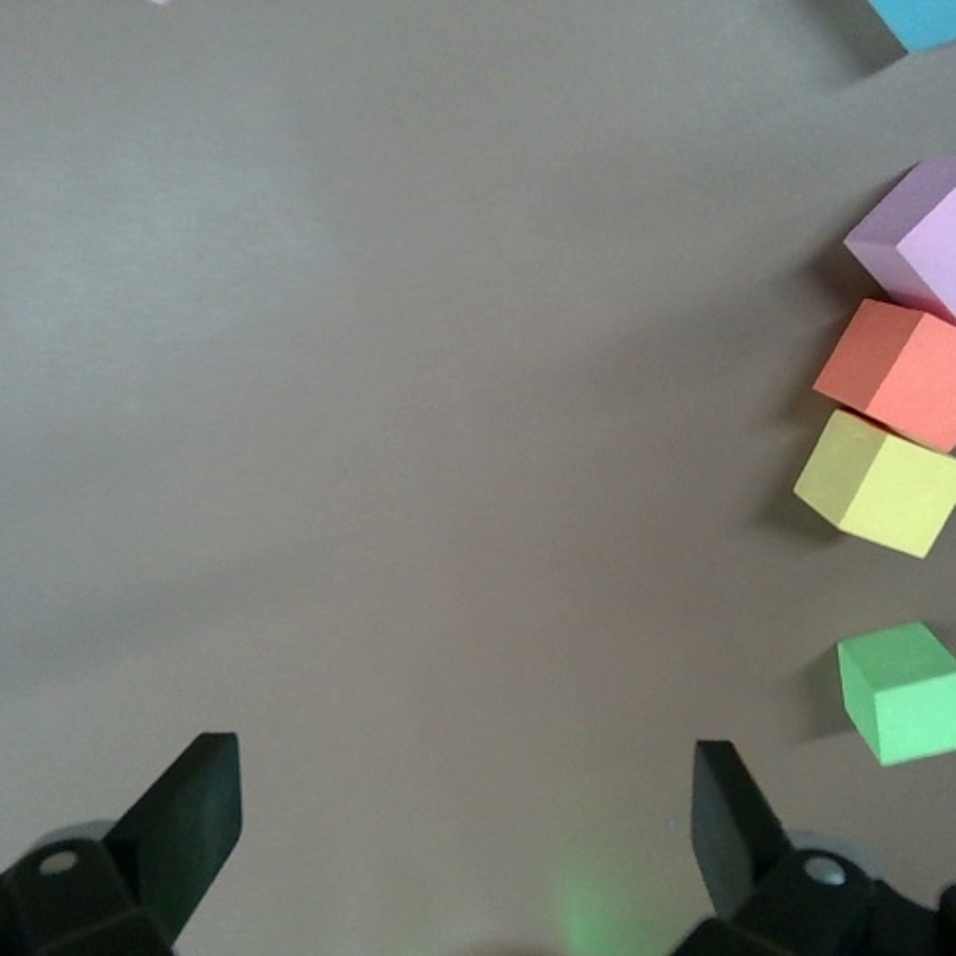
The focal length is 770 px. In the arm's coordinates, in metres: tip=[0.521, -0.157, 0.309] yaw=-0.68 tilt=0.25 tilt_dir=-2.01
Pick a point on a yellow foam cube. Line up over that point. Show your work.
Yellow foam cube: at (883, 488)
Where the gripper would land: (465, 420)
Error right in the image ≈ 0.233 m
Error up in the image ≈ -0.033 m
Image right, in the arm's axes = (cos(yaw), sin(yaw)) = (cos(-0.68), sin(-0.68)) = (0.778, -0.629)
Image up, in the arm's axes = (-sin(yaw), cos(yaw)) = (0.629, 0.778)
Move = error right × image right + error up × image up = 0.233 × (0.778, -0.629) + (-0.033) × (0.629, 0.778) = (0.161, -0.172) m
Target = tip + move = (0.521, -0.157) + (0.161, -0.172) = (0.682, -0.329) m
Length of the move = √(0.161² + (-0.172)²) = 0.236 m
Lined up before moving (within 0.02 m)? 0.236 ≥ 0.02, so no
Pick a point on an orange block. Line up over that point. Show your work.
Orange block: at (911, 369)
Where the gripper would land: (465, 420)
Error right in the image ≈ 0.238 m
Error up in the image ≈ 0.035 m
Image right, in the arm's axes = (cos(yaw), sin(yaw)) = (cos(-0.68), sin(-0.68)) = (0.778, -0.629)
Image up, in the arm's axes = (-sin(yaw), cos(yaw)) = (0.629, 0.778)
Move = error right × image right + error up × image up = 0.238 × (0.778, -0.629) + 0.035 × (0.629, 0.778) = (0.207, -0.122) m
Target = tip + move = (0.521, -0.157) + (0.207, -0.122) = (0.728, -0.279) m
Length of the move = √(0.207² + (-0.122)²) = 0.240 m
Lined up before moving (within 0.02 m)? 0.240 ≥ 0.02, so no
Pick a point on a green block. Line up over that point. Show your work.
Green block: at (905, 688)
Where the gripper would land: (465, 420)
Error right in the image ≈ 0.271 m
Error up in the image ≈ -0.171 m
Image right, in the arm's axes = (cos(yaw), sin(yaw)) = (cos(-0.68), sin(-0.68)) = (0.778, -0.629)
Image up, in the arm's axes = (-sin(yaw), cos(yaw)) = (0.629, 0.778)
Move = error right × image right + error up × image up = 0.271 × (0.778, -0.629) + (-0.171) × (0.629, 0.778) = (0.103, -0.303) m
Target = tip + move = (0.521, -0.157) + (0.103, -0.303) = (0.624, -0.460) m
Length of the move = √(0.103² + (-0.303)²) = 0.320 m
Lined up before moving (within 0.02 m)? 0.320 ≥ 0.02, so no
